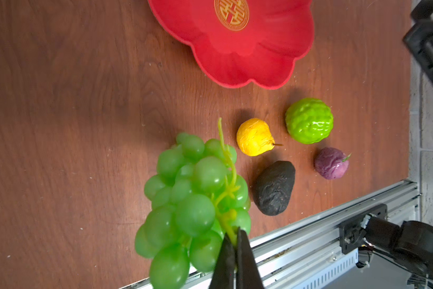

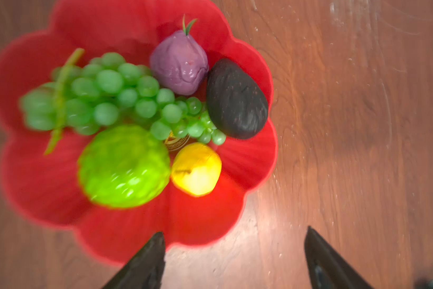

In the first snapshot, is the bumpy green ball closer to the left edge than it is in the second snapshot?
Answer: No
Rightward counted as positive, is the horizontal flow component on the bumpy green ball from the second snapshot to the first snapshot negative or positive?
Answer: Positive
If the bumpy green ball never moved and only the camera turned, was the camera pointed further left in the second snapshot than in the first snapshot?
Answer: No
